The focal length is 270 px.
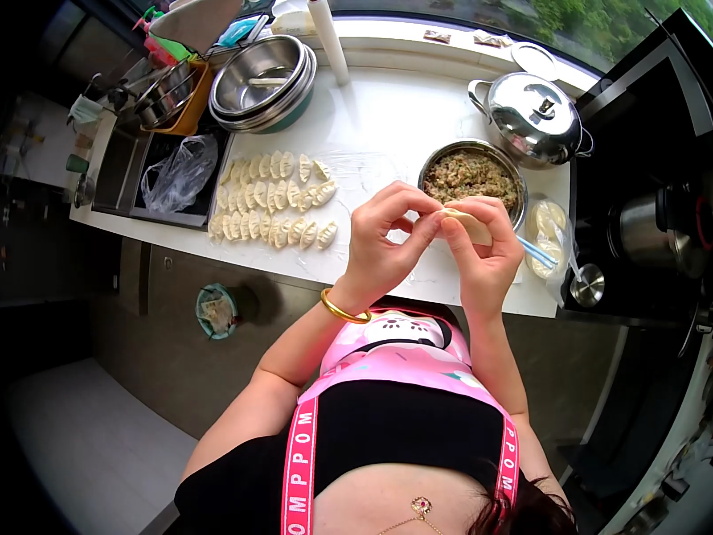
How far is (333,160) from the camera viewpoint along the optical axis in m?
0.621

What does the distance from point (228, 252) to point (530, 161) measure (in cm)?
75.8

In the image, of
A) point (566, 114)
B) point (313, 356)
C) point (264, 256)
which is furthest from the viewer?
point (264, 256)

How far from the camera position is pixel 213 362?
158.6cm

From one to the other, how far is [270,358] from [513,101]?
659 millimetres

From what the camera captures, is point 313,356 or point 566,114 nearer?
point 313,356

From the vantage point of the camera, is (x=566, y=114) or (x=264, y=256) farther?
(x=264, y=256)

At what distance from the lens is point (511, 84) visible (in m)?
0.433

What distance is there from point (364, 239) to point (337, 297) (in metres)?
0.079

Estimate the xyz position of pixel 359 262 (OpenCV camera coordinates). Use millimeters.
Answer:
(3, -4, 250)

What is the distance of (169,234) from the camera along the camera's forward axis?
697 millimetres

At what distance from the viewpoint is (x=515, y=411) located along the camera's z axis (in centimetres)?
29.3

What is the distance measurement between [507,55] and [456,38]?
0.132 meters

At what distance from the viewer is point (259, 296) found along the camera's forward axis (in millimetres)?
1373

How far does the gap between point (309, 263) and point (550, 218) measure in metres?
0.545

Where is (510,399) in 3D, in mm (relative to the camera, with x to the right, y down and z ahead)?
(198, 179, 290)

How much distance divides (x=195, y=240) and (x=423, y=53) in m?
0.776

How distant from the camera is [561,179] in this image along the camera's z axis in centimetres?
52.4

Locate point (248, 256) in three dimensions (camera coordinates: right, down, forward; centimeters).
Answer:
(-27.0, -2.4, 64.5)

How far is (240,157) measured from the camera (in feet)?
2.168

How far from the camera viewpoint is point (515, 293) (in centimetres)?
56.0

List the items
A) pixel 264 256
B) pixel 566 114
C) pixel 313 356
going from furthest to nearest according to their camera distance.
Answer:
pixel 264 256
pixel 566 114
pixel 313 356
